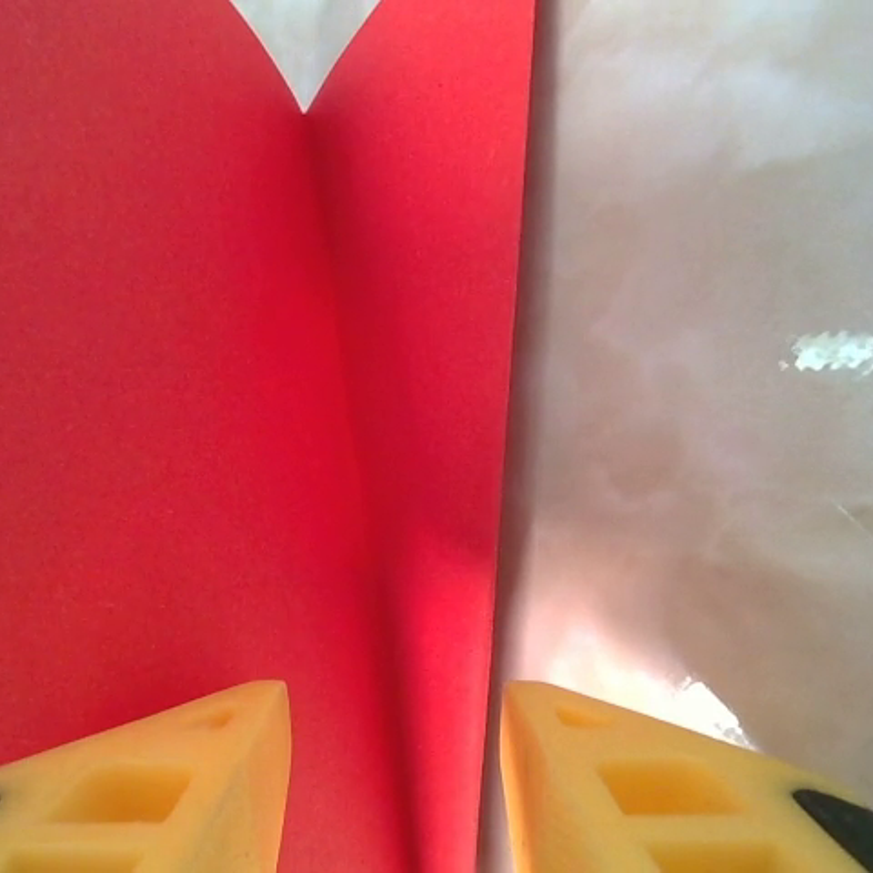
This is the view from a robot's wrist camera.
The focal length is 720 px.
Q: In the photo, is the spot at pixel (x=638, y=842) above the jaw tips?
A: No.
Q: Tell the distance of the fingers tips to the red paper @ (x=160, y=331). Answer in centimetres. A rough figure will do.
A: 6 cm, roughly.
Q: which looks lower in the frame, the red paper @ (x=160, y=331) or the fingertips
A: The fingertips are lower in the frame.
